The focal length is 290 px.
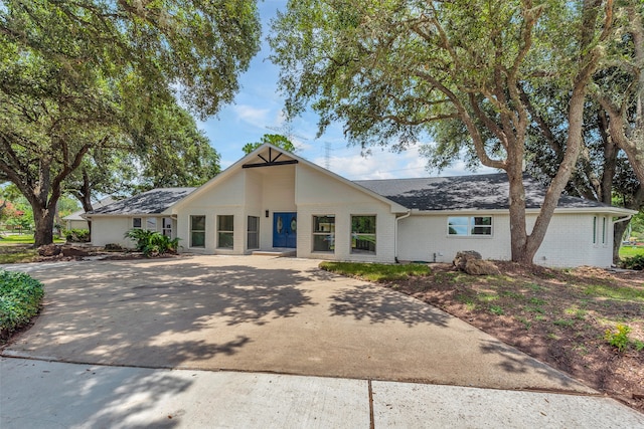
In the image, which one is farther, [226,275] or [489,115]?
[489,115]

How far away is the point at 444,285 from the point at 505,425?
197 inches

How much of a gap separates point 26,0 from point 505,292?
1392cm

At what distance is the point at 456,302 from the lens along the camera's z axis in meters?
6.05

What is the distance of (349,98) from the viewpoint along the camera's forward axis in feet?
35.8

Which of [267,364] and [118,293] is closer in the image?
[267,364]

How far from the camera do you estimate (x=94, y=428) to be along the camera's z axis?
242 centimetres

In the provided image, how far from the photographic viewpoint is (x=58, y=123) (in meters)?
11.3

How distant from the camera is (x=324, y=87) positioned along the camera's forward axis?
991 cm

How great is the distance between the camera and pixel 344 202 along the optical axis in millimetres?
12867

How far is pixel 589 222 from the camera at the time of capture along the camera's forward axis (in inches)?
443

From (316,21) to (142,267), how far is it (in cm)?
1021

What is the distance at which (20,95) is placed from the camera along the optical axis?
376 inches

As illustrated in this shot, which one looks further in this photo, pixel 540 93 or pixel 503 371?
pixel 540 93

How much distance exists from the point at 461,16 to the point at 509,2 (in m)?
1.05

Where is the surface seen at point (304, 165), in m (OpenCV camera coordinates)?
(-0.82, -2.28, 13.48)

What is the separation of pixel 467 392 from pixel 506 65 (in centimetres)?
1076

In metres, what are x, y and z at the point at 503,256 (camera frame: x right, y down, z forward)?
(7.57, 1.76, 12.14)

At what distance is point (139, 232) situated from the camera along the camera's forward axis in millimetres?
14438

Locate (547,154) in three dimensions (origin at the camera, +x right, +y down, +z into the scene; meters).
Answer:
(13.22, -3.53, 17.05)

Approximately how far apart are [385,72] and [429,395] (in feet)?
25.6

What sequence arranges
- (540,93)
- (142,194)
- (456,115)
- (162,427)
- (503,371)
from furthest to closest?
1. (142,194)
2. (540,93)
3. (456,115)
4. (503,371)
5. (162,427)

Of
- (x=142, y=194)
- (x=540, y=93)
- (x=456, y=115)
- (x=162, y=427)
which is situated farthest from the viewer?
(x=142, y=194)
